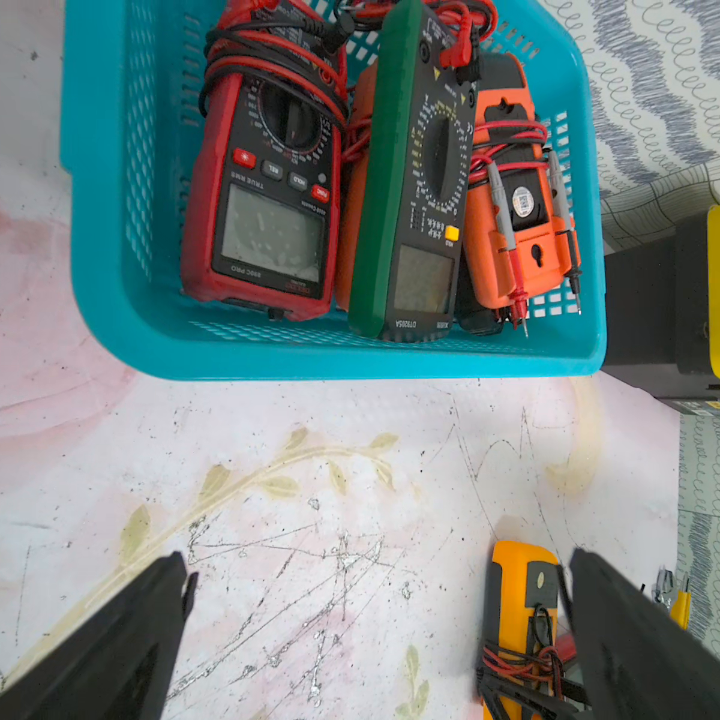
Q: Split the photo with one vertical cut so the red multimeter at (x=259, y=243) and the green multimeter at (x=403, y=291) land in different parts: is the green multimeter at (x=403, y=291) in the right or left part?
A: right
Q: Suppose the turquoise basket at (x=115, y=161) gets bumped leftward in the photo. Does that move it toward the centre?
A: no
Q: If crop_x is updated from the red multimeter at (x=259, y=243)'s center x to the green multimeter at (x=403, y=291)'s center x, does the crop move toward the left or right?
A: right
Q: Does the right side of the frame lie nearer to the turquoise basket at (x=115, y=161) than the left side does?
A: no
